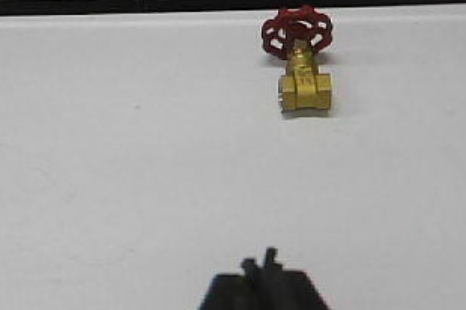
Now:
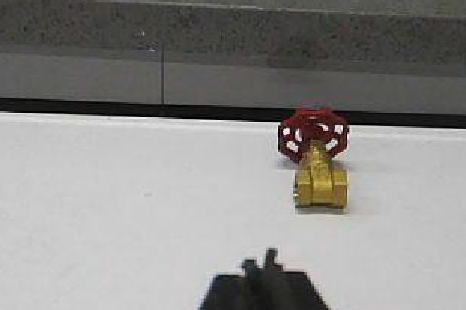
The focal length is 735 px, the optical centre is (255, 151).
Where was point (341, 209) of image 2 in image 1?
[327, 112]
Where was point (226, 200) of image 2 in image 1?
[214, 108]
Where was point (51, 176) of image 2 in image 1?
[42, 92]
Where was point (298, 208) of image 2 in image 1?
[284, 113]
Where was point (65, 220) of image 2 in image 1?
[60, 142]
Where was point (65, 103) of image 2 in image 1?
[45, 2]
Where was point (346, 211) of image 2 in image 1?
[331, 113]
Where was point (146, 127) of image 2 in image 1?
[130, 24]
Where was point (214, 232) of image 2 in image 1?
[204, 146]
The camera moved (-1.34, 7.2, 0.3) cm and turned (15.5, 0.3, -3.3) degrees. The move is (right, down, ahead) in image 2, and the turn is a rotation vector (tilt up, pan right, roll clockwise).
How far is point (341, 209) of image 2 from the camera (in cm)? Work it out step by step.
Match in image 1: (327, 112)
Lens distortion: small
Corrected for the turn = (327, 112) rotated by (-15.5, -0.3, 3.3) degrees = (321, 318)
Parallax in y = 318 − 209 = 109 px
Pixels from centre = 318 − 151 = 167 px
Depth = (focal length × move down − pixels from centre × move ahead) ÷ parallax = (735 × 7.2 − 167 × 0.3) ÷ 109 = (5292 − 50.1) ÷ 109 = 5241.9 ÷ 109 = 48.1 cm
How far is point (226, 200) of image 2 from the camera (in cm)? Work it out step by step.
Match in image 1: (214, 108)
Lens distortion: small
Corrected for the turn = (214, 108) rotated by (-15.5, -0.3, 3.3) degrees = (206, 307)
Parallax in y = 307 − 200 = 107 px
Pixels from centre = 307 − 151 = 156 px
Depth = (focal length × move down − pixels from centre × move ahead) ÷ parallax = (735 × 7.2 − 156 × 0.3) ÷ 107 = (5292 − 46.8) ÷ 107 = 5245.2 ÷ 107 = 49.0 cm
